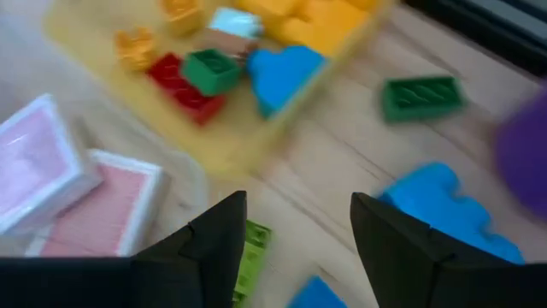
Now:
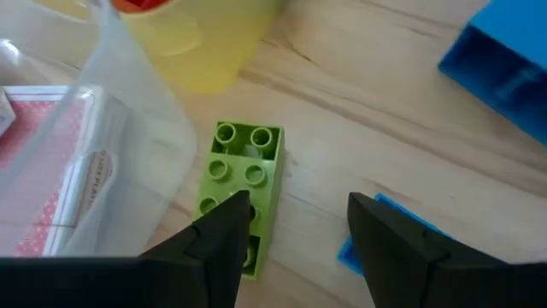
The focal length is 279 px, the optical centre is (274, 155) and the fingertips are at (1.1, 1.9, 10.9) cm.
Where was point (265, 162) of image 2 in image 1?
[258, 249]
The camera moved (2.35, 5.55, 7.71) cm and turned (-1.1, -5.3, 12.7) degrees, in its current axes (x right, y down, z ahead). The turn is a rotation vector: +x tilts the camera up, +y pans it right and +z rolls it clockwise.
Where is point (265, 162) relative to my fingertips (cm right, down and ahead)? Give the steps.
Same point in image 1: (258, 249)
Lens distortion: small
Without the rotation = (258, 249) rotated by (1.1, 5.3, -12.7) degrees = (304, 242)
Shift in y = 242 - 162 = 80 px
Pixels from centre = 242 - 155 = 87 px
Depth = (focal length * move down - pixels from centre * move ahead) / shift = (279 * 5.55 - 87 * 7.71) / 80 = (1548.45 - 670.77) / 80 = 877.68 / 80 = 11.0 cm
Right of the camera = (x - centre x) * depth / focal length = (265 - 274) * 11.0 / 279 = -0.4 cm
Down from the camera = (y - centre y) * depth / focal length = (162 - 155) * 11.0 / 279 = 0.3 cm
From the fingertips = (right, down, depth) - fingertips = (-0.4, 0.3, 11.0) - (1.1, 1.9, 10.9) = (-1.5, -1.6, 0.1) cm
Between the fingers? maybe
